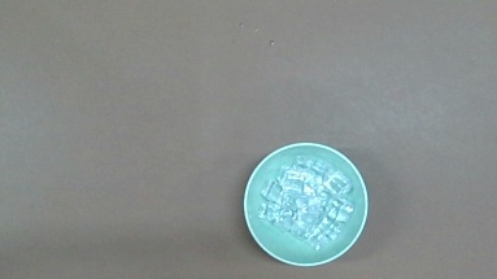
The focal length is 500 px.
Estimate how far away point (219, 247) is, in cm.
60.5
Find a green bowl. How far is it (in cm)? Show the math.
Position in the image: (275, 242)
Opposite edges: (244, 204), (367, 204)
Size in pixels = 367 − 244 = 123 px
Actual size ≈ 13.7 cm
Depth = focal length × actual size / size in pixels = 500 × 13.7 / 123 = 55.7 cm
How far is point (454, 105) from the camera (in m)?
0.58
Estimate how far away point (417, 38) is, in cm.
57.6
